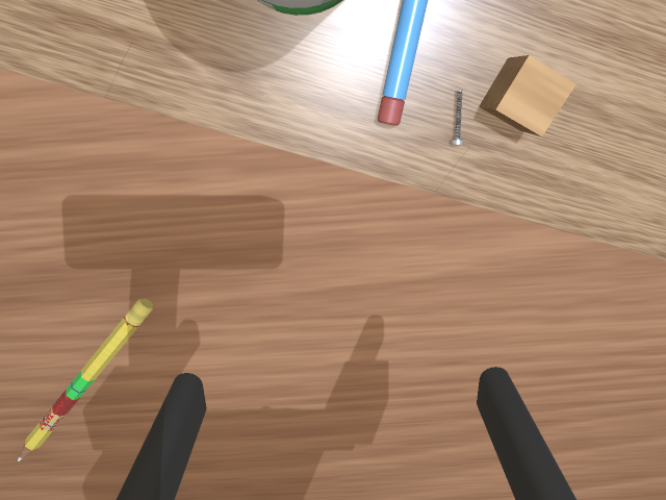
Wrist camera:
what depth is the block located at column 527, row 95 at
20.2 centimetres

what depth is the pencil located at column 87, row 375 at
26.5 centimetres

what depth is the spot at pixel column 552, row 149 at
23.4 centimetres

